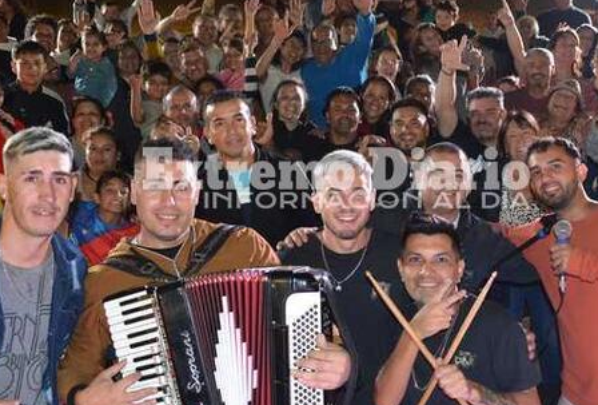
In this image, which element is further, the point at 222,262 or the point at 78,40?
the point at 78,40

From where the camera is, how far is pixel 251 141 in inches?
202

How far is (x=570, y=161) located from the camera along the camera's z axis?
3.50 meters

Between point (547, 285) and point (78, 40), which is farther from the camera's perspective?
point (78, 40)

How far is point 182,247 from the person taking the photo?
10.9 feet

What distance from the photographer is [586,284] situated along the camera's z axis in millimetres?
3379

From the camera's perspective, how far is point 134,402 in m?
2.90

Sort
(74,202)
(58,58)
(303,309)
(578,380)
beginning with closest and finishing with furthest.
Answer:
(303,309) → (578,380) → (74,202) → (58,58)

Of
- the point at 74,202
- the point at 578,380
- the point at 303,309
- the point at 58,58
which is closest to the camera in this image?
the point at 303,309

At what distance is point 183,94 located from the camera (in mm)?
6193

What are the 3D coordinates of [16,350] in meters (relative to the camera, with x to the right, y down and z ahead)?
(-1.13, 0.59, 3.05)

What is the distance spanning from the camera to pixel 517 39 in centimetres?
812

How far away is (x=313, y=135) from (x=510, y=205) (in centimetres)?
186

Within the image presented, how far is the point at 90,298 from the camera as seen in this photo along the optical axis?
3.24m

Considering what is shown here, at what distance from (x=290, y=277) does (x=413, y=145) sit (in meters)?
2.64

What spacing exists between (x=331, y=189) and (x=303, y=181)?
5.23 feet

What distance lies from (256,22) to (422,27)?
7.62 ft

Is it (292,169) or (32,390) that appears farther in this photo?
(292,169)

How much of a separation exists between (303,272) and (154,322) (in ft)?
2.00

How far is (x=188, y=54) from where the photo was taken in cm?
752

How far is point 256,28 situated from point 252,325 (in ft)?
26.1

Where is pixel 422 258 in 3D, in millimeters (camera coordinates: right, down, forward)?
(517, 234, 3073)

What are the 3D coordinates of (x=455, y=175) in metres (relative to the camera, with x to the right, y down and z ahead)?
(0.88, -0.15, 4.07)
